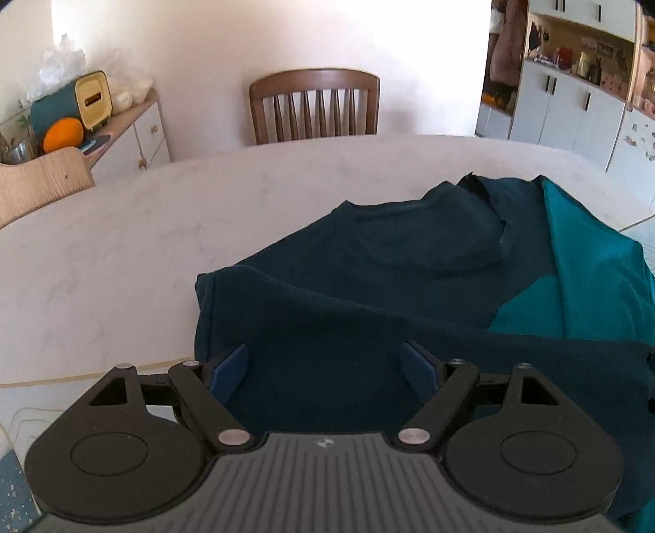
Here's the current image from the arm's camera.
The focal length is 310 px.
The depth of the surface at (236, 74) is 781 mm.
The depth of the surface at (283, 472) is 48 mm.
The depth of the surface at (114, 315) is 179 mm.
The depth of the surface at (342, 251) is 220 mm.
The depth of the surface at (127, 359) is 155 mm.
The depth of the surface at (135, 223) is 262 mm.
